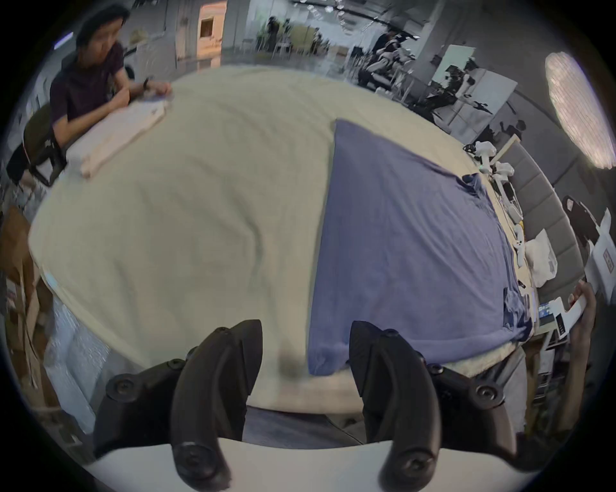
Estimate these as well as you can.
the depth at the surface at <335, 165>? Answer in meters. 0.273 m
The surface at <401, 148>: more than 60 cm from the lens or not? No
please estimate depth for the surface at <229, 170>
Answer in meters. 0.222 m
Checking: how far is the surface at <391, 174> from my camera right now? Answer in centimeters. 30.4 cm
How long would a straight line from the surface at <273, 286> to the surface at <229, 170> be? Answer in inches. 6.7 in
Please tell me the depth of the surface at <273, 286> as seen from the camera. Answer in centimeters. 17.3 cm
